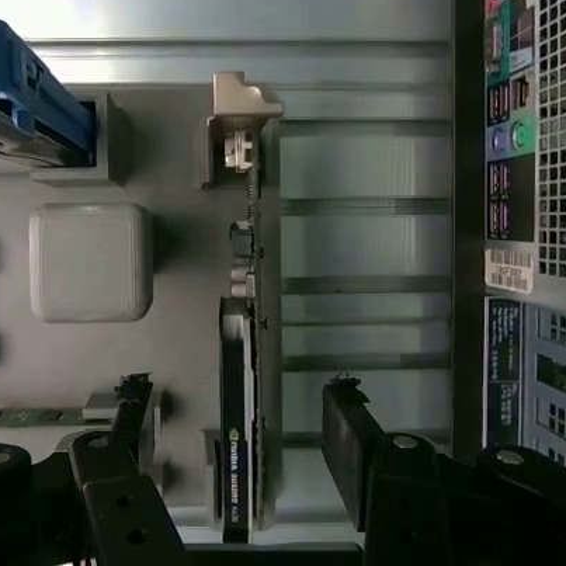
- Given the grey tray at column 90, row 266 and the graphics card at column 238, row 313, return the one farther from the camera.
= graphics card
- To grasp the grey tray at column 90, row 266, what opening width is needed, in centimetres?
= 2.9
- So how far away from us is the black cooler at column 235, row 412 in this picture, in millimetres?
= 200
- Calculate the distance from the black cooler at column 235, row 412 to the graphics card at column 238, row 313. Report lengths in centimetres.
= 3.5
